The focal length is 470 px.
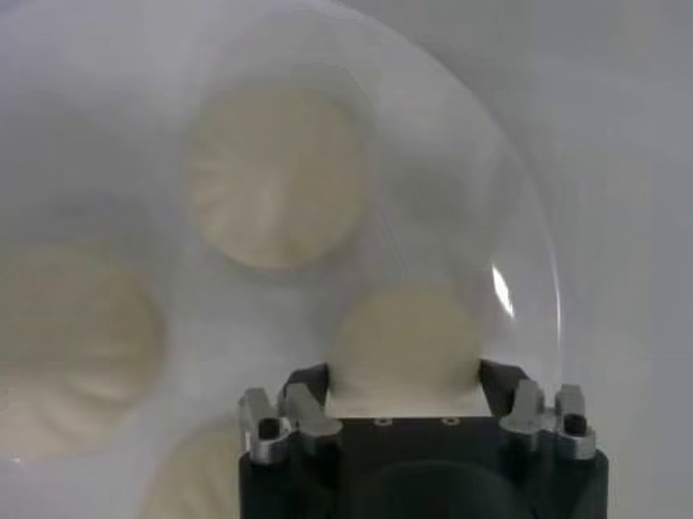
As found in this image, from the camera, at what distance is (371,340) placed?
0.227 meters

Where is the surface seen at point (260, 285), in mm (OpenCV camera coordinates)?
(-39, 12, 216)

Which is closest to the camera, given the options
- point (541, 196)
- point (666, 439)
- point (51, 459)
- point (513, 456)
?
point (513, 456)

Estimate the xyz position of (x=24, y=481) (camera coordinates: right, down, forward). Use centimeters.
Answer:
(-13.0, 9.0, 19.7)

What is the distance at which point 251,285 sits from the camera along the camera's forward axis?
21.6 centimetres

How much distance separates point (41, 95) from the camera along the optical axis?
18.1cm

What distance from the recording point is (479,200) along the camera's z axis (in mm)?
219

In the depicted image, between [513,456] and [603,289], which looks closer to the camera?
[513,456]

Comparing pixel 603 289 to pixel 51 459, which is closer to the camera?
pixel 51 459

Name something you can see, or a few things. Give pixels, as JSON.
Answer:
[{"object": "bun", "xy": [405, 339]}]

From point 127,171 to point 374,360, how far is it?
0.447 ft

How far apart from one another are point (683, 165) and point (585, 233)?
88 millimetres

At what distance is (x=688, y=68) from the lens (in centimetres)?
27.4

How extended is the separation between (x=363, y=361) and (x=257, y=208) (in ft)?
0.288

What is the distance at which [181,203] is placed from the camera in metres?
0.206

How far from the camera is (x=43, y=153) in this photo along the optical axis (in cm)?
18.8

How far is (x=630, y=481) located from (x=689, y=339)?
101 mm

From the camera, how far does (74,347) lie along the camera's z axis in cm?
19.7
